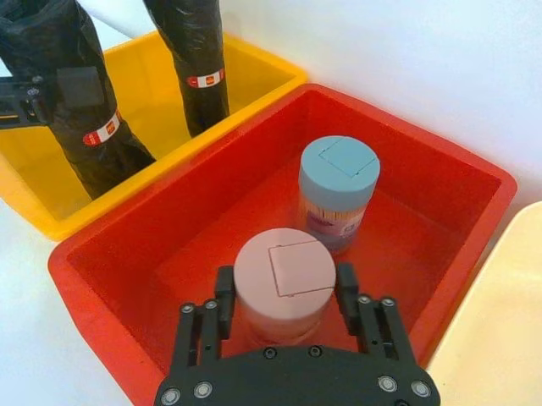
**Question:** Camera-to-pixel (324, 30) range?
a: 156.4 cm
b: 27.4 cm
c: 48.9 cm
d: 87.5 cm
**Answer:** b

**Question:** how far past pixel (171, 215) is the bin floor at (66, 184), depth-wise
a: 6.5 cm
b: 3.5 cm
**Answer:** a

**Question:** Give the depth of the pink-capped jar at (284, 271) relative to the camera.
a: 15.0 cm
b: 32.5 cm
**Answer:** a

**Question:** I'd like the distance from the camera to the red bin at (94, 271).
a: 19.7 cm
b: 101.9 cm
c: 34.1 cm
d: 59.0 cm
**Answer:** a

